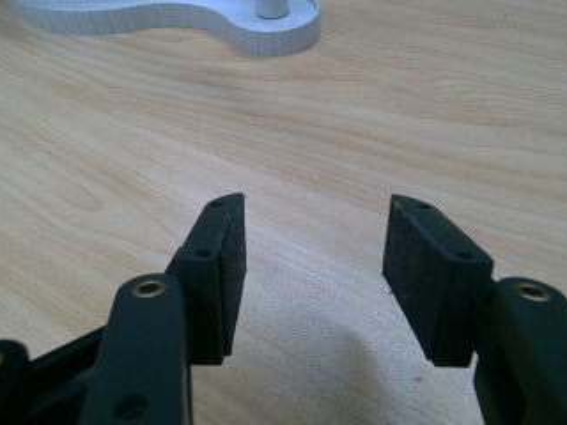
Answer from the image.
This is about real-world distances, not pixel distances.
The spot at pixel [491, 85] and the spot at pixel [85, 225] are 21 cm apart.
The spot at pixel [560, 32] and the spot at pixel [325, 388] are 26 cm apart.
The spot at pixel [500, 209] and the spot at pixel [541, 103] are 8 cm apart.
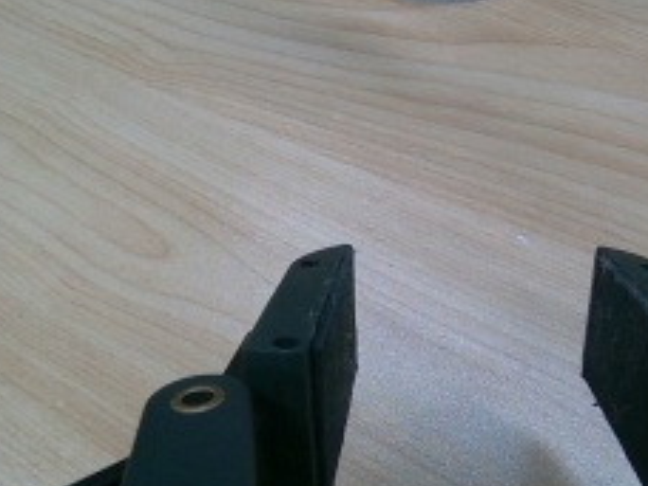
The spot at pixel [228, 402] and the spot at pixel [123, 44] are 18 cm apart.
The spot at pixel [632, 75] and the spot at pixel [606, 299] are 12 cm apart.
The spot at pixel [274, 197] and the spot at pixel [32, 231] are 6 cm apart.
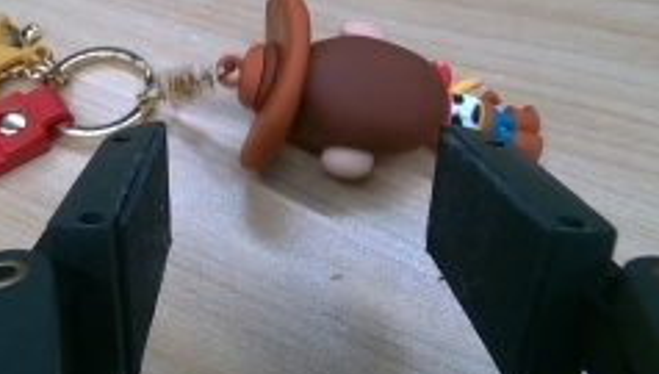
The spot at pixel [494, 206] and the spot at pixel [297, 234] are 6 cm apart.
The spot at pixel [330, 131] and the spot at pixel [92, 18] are 8 cm apart.
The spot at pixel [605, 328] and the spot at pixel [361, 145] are 7 cm apart.
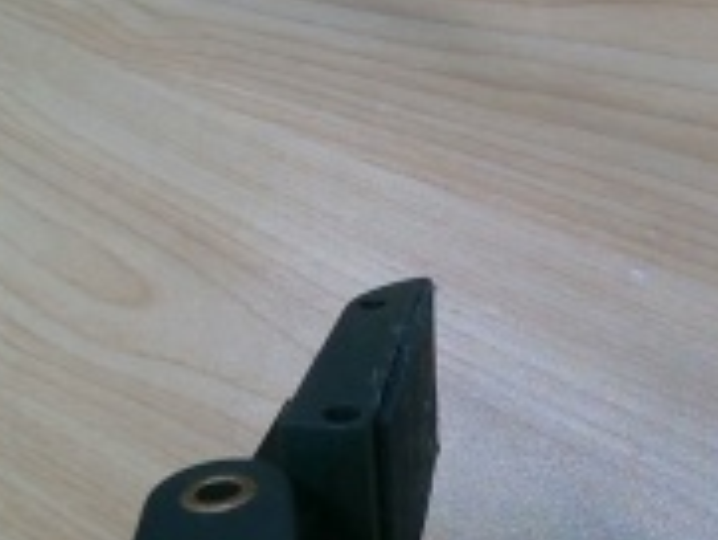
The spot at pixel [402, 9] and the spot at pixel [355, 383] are 15 cm apart.
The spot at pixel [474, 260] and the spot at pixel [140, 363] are 6 cm apart.
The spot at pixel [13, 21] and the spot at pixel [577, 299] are 15 cm apart.
